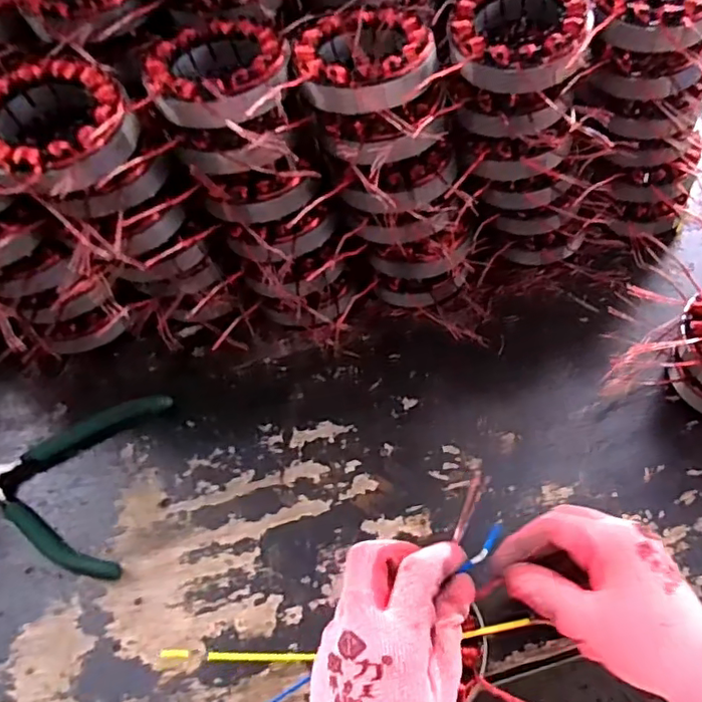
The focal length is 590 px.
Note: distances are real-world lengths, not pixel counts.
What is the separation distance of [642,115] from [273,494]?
0.371m

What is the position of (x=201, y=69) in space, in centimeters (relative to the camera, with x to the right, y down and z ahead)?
(-8.8, -17.8, 42.4)

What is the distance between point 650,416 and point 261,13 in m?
0.378

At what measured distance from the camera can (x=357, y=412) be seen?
0.450m

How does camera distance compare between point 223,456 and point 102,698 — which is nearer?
point 102,698

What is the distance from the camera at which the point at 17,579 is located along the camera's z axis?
43.1cm

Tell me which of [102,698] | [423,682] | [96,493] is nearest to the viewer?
[423,682]

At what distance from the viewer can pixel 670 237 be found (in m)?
0.471

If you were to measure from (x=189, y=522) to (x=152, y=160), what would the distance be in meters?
0.239

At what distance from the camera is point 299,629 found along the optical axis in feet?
1.206

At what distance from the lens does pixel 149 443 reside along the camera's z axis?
0.474 m

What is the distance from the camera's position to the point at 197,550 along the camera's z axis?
415 millimetres

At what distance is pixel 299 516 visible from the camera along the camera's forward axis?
41.2 centimetres

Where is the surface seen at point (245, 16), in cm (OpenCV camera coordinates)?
(-6.1, -21.3, 42.2)

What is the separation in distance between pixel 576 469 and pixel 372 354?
18.5 cm

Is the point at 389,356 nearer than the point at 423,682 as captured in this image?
No

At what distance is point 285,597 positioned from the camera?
1.253ft

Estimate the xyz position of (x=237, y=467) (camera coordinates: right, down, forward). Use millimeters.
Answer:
(-76, 87, 445)

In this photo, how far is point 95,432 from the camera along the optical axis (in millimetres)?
493

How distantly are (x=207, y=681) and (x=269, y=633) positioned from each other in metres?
0.042

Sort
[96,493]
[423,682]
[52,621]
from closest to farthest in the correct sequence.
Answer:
[423,682] < [52,621] < [96,493]

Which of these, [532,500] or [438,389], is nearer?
[532,500]

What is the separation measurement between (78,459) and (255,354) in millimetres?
146
